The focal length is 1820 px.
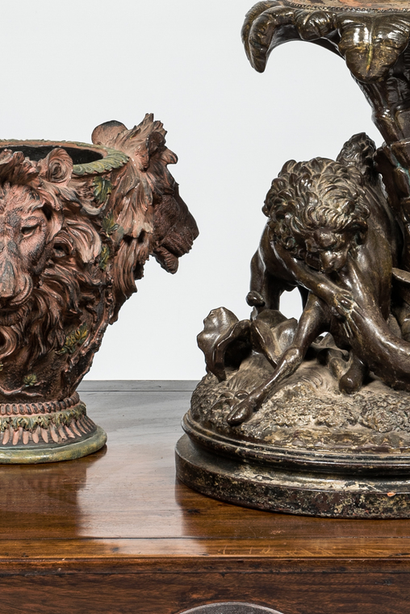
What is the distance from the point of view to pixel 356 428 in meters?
2.40

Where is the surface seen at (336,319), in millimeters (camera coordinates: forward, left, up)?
(2468, -178, -16)

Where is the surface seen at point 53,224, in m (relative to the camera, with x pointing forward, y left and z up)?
(2.50, 0.21, 0.11)

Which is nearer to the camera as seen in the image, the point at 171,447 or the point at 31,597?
the point at 31,597

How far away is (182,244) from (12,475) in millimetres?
433

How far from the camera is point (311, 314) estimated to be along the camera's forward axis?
98.3 inches

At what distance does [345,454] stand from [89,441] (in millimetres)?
474

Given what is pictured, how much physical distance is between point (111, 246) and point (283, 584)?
0.57 metres

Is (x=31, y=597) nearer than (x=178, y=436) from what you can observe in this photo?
Yes

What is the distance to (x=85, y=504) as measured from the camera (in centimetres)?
250

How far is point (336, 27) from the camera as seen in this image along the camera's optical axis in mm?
2408

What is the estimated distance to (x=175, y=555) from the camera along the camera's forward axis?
7.54 ft

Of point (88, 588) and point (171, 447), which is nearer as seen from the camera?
point (88, 588)

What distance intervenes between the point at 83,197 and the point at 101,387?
617mm

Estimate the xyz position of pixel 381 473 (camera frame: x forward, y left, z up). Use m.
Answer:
(2.40, -0.23, -0.22)

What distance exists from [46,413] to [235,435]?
13.4 inches

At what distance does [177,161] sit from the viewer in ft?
8.94

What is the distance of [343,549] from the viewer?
2312mm

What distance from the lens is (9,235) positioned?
97.4 inches

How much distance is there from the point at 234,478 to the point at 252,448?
54mm

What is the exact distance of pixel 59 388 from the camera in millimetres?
2653
